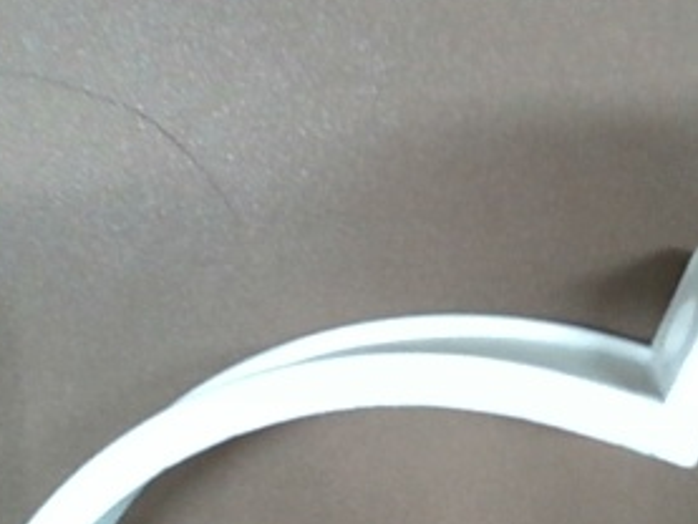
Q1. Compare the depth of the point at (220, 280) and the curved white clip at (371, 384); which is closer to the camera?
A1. the curved white clip at (371, 384)

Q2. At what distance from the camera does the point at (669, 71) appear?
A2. 14.3 centimetres

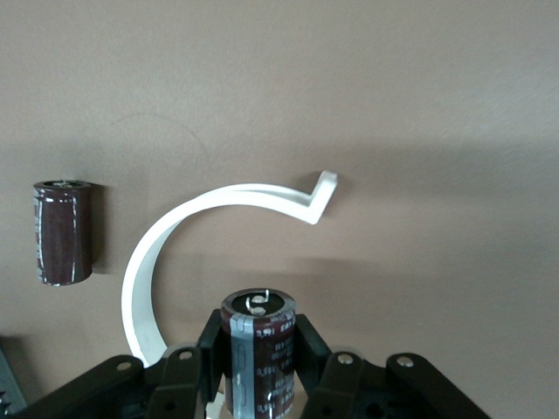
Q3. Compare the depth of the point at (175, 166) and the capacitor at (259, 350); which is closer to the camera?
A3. the capacitor at (259, 350)

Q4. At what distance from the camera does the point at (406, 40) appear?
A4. 18.3 centimetres

